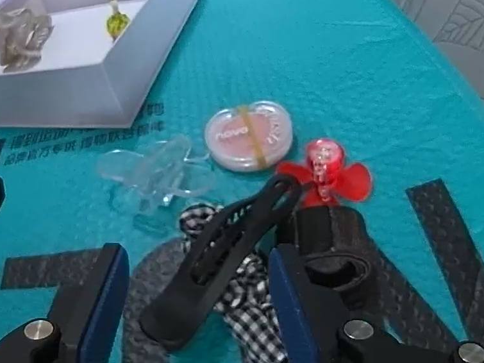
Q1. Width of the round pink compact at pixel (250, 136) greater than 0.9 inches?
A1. Yes.

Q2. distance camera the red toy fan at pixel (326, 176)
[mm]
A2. 194 millimeters.

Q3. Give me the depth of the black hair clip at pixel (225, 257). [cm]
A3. 16 centimeters.

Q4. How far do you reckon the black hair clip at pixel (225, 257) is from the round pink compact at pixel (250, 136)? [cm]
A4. 10 centimeters.

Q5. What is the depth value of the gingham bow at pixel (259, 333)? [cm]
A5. 15 centimeters.

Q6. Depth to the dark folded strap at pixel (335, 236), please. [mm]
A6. 153 millimeters.

